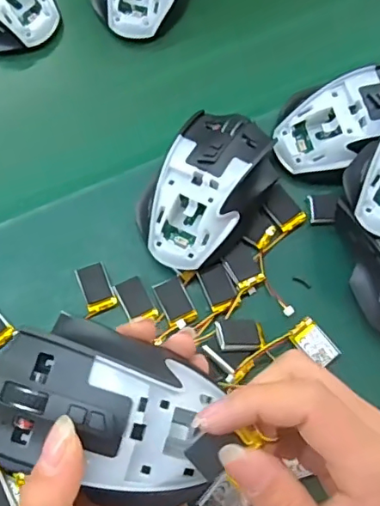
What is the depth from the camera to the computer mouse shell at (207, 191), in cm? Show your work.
Edge pixels: (254, 123), (149, 254)
Physical size parallel to the image plane ≈ 11.3 cm
Size in pixels = sqrt((254 - 149)^2 + (254 - 123)^2) = 168 px
Focal length ≈ 530 px
Distance from the camera = focal length * physical size / size in pixels = 530 * 11.3 / 168 = 35.6 cm
